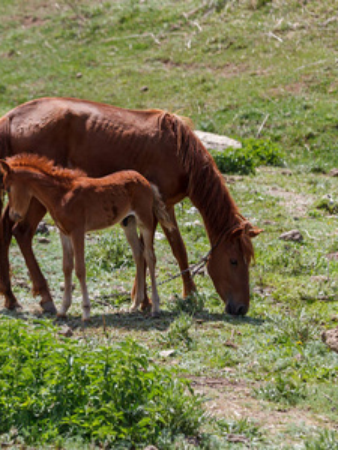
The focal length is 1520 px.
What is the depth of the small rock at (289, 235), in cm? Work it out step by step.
Opposite edges: (279, 236), (303, 238)
Actual size: about 34.6 cm
Size in the image = sqrt((303 - 279)^2 + (238 - 236)^2) = 24 px
Distance = focal length * actual size / size in the image = 1520 * 34.6 / 24 = 2191.3 cm
